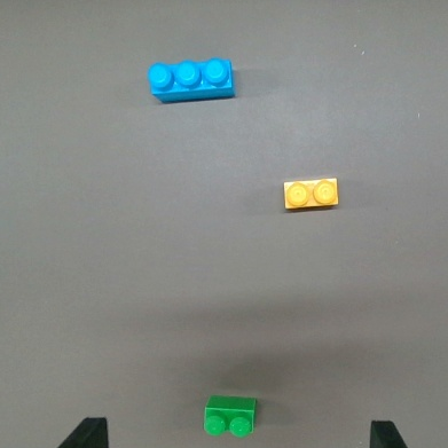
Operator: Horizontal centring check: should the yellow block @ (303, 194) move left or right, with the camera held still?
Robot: left
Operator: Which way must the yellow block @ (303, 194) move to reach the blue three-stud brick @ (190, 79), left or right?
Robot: left
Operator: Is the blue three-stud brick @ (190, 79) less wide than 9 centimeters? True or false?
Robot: True
